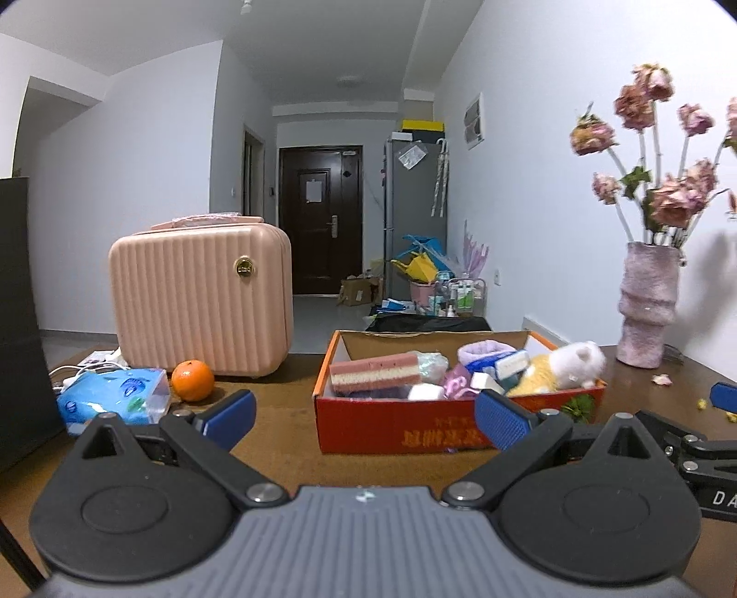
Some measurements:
Please determine how far apart the surface at column 582, row 308 and the surface at column 269, row 268 are.
Answer:
About 107.9 cm apart.
the surface at column 159, row 386 further than 61 cm from cam
Answer yes or no.
Answer:
No.
Range to the surface at column 437, row 439?
Answer:
Around 33.4 cm.
The surface at column 269, row 268: less than 20 cm from camera? Answer yes or no.
Answer:
No.
